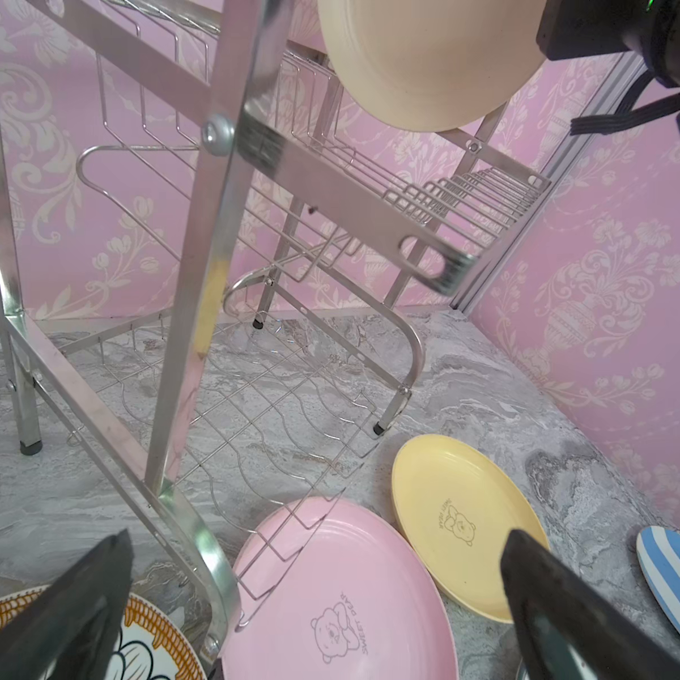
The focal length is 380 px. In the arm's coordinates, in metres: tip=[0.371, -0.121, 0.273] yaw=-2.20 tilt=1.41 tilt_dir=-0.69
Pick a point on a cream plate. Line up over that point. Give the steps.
Cream plate: at (152, 653)
Spot straight below the gripper: below the picture
Gap right in the picture ≈ -0.024 m
Gap up in the picture ≈ 0.042 m
Picture right, in the arm's axes = (cos(yaw), sin(yaw)) = (cos(-2.20), sin(-2.20)) = (-0.589, -0.808)
Picture up, in the arm's axes = (-sin(yaw), cos(yaw)) = (0.808, -0.589)
Move = gap right × picture right + gap up × picture up = -0.024 × (-0.589, -0.808) + 0.042 × (0.808, -0.589) = (0.048, -0.005) m
Target = tip + move = (0.371, -0.121) + (0.048, -0.005) = (0.419, -0.126) m
Distance to move = √(0.048² + (-0.005)²) = 0.048 m
Lined up before moving (within 0.02 m)? 0.048 ≥ 0.02, so no
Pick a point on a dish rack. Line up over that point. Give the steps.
Dish rack: at (250, 398)
Spot straight below the gripper: below the picture
Gap right in the picture ≈ 0.016 m
Gap up in the picture ≈ 0.294 m
Picture right, in the arm's axes = (cos(yaw), sin(yaw)) = (cos(-2.20), sin(-2.20)) = (-0.589, -0.808)
Picture up, in the arm's axes = (-sin(yaw), cos(yaw)) = (0.808, -0.589)
Move = gap right × picture right + gap up × picture up = 0.016 × (-0.589, -0.808) + 0.294 × (0.808, -0.589) = (0.228, -0.186) m
Target = tip + move = (0.371, -0.121) + (0.228, -0.186) = (0.599, -0.307) m
Distance to move = √(0.228² + (-0.186)²) = 0.294 m
Lined up before moving (within 0.02 m)? 0.294 ≥ 0.02, so no
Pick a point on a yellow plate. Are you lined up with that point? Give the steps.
Yellow plate: at (458, 501)
Spot straight below the gripper: below the picture
Gap right in the picture ≈ 0.293 m
Gap up in the picture ≈ 0.218 m
Picture right, in the arm's axes = (cos(yaw), sin(yaw)) = (cos(-2.20), sin(-2.20)) = (-0.589, -0.808)
Picture up, in the arm's axes = (-sin(yaw), cos(yaw)) = (0.808, -0.589)
Move = gap right × picture right + gap up × picture up = 0.293 × (-0.589, -0.808) + 0.218 × (0.808, -0.589) = (0.004, -0.365) m
Target = tip + move = (0.371, -0.121) + (0.004, -0.365) = (0.375, -0.486) m
Distance to move = √(0.004² + (-0.365)²) = 0.365 m
Lined up (within 0.02 m)? 0.365 ≥ 0.02, so no
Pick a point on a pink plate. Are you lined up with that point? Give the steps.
Pink plate: at (352, 617)
Spot straight below the gripper: below the picture
Gap right in the picture ≈ 0.137 m
Gap up in the picture ≈ 0.086 m
Picture right, in the arm's axes = (cos(yaw), sin(yaw)) = (cos(-2.20), sin(-2.20)) = (-0.589, -0.808)
Picture up, in the arm's axes = (-sin(yaw), cos(yaw)) = (0.808, -0.589)
Move = gap right × picture right + gap up × picture up = 0.137 × (-0.589, -0.808) + 0.086 × (0.808, -0.589) = (-0.011, -0.161) m
Target = tip + move = (0.371, -0.121) + (-0.011, -0.161) = (0.360, -0.282) m
Distance to move = √((-0.011)² + (-0.161)²) = 0.161 m
Lined up (within 0.02 m)? 0.161 ≥ 0.02, so no
